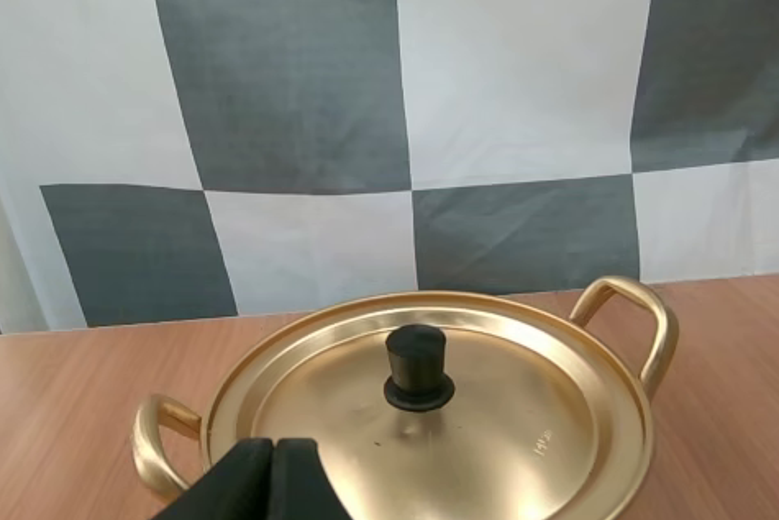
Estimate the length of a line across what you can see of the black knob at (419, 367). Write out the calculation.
True span ≈ 3.3 cm
Edge pixels: (419, 323), (419, 410)
Span in pixels = 410 − 323 = 87 px
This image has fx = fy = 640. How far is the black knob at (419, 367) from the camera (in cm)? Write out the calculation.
Depth = focal length × true span / span in pixels = 640 × 3.3 / 87 = 24.3 cm
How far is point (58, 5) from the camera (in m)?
0.427
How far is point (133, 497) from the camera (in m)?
0.320
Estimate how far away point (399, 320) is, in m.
0.315
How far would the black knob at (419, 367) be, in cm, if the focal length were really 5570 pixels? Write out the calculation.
Depth = focal length × true span / span in pixels = 5570 × 3.3 / 87 = 211.3 cm
